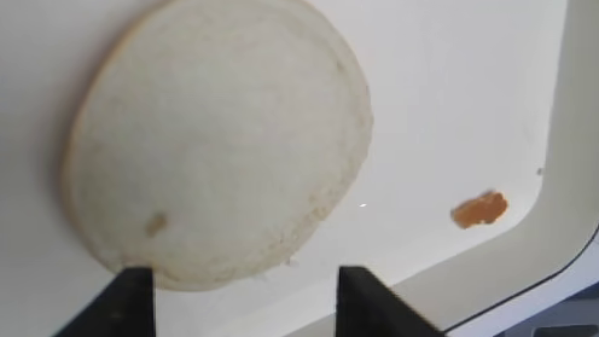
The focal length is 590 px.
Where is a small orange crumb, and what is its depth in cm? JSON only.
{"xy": [480, 210], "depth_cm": 24.4}
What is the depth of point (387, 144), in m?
0.209
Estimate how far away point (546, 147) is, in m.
0.247
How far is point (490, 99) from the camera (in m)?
0.220
